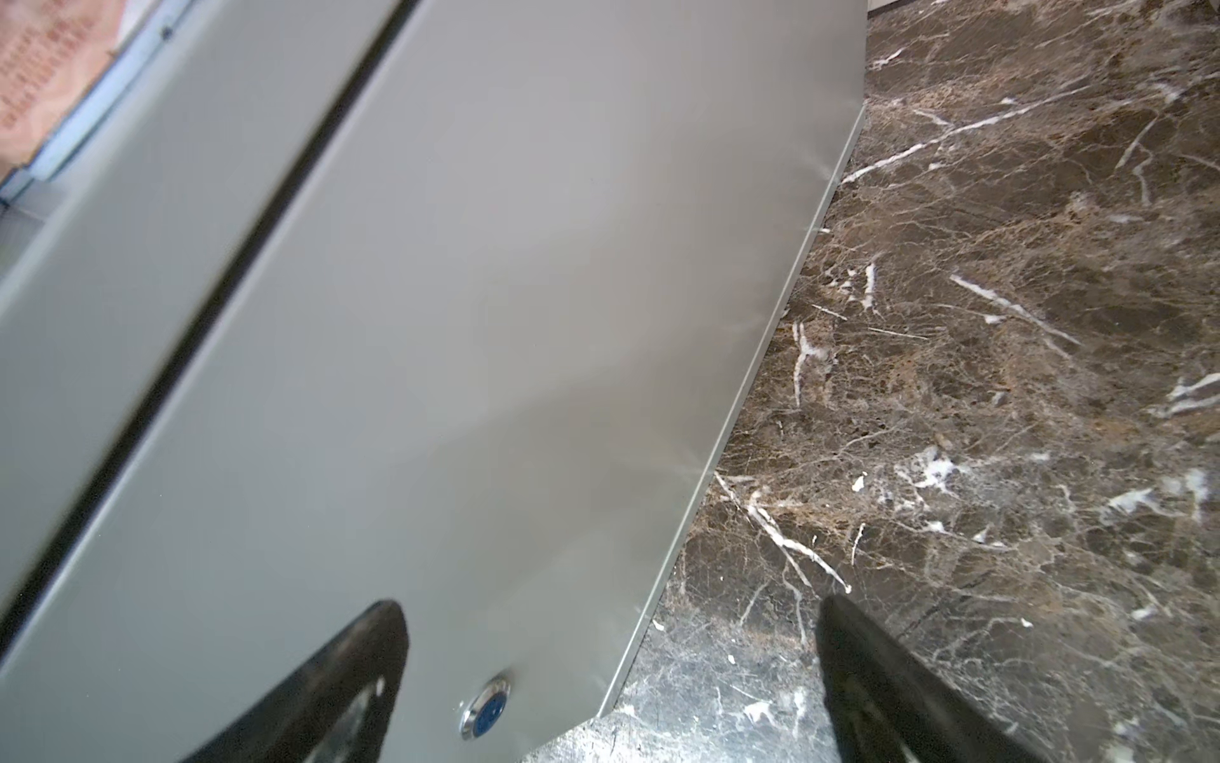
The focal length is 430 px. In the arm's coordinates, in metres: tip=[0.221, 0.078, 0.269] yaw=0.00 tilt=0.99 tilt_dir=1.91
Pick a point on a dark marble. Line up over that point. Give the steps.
Dark marble: at (1027, 205)
Spot straight below the gripper: (770, 601)
Gap right in the picture ≈ 0.225 m
Gap up in the picture ≈ 0.252 m
Picture right, in the arm's axes = (cos(yaw), sin(yaw)) = (cos(0.00), sin(0.00)) = (1.000, 0.000)
Picture up, in the arm's axes = (-sin(yaw), cos(yaw)) = (0.000, 1.000)
Move = gap right * picture right + gap up * picture up = 0.225 * (1.000, 0.000) + 0.252 * (0.000, 1.000) = (0.225, 0.252) m
Target = tip + move = (0.221, 0.078) + (0.225, 0.252) = (0.446, 0.330) m
Distance to move = sqrt(0.225^2 + 0.252^2) = 0.338 m
Already lined up (within 0.02 m)? 0.338 >= 0.02, so no
